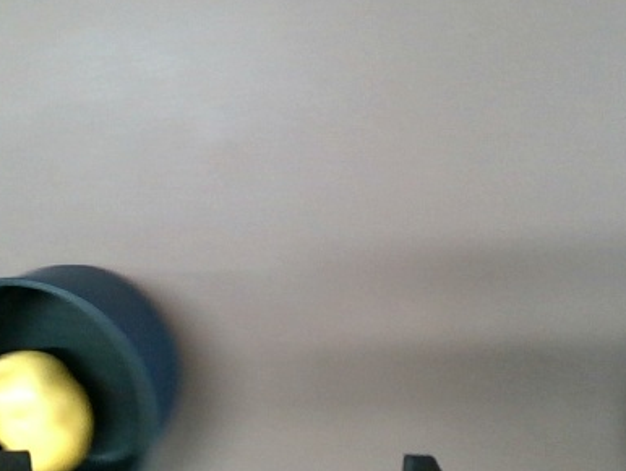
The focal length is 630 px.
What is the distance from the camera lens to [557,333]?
0.43 metres

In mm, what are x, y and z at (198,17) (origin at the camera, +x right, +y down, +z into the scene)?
(-79, -150, 426)

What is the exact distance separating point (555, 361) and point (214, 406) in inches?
9.47

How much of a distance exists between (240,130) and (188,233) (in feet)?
0.27

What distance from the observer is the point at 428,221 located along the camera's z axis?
16.96 inches

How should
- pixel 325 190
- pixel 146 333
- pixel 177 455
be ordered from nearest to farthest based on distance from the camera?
pixel 146 333 → pixel 325 190 → pixel 177 455

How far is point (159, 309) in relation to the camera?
1.486 feet

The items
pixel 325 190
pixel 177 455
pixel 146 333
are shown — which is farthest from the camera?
pixel 177 455

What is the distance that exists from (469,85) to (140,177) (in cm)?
23.4

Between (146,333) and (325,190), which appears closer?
(146,333)

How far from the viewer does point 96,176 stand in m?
0.45

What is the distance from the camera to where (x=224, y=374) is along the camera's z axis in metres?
0.46

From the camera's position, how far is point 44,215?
453 mm

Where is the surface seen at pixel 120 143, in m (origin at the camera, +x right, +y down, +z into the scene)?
(-0.138, -0.066, 0.441)

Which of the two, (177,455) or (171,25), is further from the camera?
(177,455)

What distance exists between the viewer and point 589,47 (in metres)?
0.41

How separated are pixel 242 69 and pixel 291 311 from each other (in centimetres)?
17.1

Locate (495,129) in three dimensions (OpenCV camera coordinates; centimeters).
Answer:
(11.8, -6.9, 42.0)

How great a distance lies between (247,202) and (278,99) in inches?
2.89

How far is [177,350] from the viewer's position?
1.489 ft

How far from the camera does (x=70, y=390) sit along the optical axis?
42.6 centimetres

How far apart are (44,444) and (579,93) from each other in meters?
0.42
